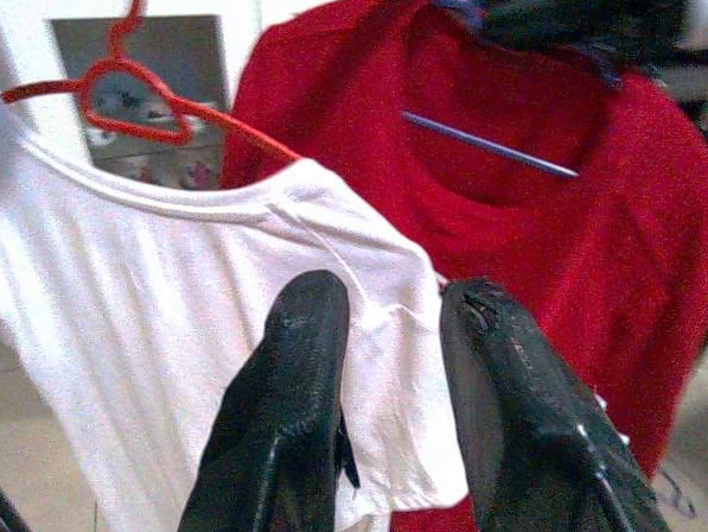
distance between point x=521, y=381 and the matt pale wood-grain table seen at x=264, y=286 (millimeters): Not in view
pixel of the white shirt: x=152, y=297
